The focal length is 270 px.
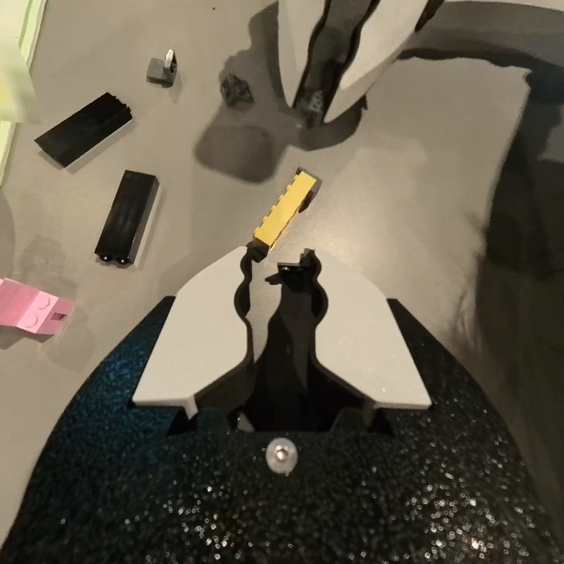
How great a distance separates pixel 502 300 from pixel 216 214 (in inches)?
7.03

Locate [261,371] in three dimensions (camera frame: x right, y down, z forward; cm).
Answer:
(-1.0, 4.4, 13.4)

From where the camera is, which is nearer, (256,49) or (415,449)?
(415,449)

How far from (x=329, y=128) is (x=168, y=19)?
0.138 meters

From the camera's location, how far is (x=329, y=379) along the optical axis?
0.230 feet

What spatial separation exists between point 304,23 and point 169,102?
0.091m

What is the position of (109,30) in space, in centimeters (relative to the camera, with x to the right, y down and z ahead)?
(-11.5, -16.8, 16.8)

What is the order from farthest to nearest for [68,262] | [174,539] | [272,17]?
[272,17]
[68,262]
[174,539]

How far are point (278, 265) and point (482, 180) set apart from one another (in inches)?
6.35

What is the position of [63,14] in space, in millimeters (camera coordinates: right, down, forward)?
(-144, -176, 165)

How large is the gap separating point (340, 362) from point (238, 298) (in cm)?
4.2

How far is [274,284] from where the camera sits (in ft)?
0.477

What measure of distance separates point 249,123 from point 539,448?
0.807 ft

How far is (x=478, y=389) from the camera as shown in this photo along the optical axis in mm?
68

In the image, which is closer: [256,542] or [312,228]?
[256,542]

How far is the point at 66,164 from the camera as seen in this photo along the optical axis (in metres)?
0.140

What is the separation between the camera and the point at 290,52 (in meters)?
0.134

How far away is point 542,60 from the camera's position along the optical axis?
231mm

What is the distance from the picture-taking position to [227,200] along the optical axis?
153 millimetres

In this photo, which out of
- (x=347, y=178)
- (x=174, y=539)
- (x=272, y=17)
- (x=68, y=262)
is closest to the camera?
(x=174, y=539)

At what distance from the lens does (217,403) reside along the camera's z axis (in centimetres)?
7.0

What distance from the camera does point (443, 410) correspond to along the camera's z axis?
0.063 m
